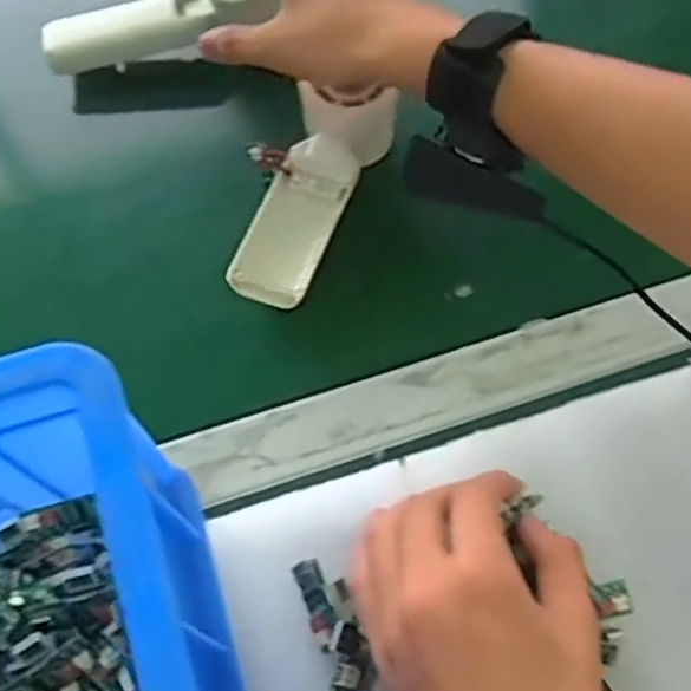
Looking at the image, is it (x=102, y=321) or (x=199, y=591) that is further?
(x=102, y=321)

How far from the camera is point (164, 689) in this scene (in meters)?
0.237

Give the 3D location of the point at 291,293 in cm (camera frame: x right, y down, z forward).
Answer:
(-2.8, -2.8, 44.8)

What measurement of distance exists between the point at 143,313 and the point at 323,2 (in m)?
0.213

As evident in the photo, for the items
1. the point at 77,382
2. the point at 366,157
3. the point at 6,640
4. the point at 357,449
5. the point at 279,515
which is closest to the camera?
the point at 77,382

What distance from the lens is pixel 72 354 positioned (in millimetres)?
283

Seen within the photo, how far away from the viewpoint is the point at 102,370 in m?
0.282

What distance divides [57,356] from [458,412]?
21.4 centimetres

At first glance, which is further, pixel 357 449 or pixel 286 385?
pixel 286 385

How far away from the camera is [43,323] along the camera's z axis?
0.517m

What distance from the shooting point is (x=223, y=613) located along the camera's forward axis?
1.173 feet

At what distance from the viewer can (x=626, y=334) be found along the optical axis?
0.421m

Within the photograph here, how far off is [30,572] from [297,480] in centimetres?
12.7

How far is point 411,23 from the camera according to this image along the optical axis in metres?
0.371

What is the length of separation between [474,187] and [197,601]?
23.1cm

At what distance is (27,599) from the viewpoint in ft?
1.129

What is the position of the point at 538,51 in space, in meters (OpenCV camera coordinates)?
(0.083, -0.125, 0.338)

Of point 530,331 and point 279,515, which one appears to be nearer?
point 279,515

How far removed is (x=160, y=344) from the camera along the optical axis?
1.658ft

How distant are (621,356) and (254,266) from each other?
20.6 cm

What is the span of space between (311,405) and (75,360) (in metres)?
0.170

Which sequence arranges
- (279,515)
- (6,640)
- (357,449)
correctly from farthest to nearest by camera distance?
(357,449) > (279,515) > (6,640)

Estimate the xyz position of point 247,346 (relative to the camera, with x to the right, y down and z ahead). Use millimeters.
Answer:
(-58, 2, 505)
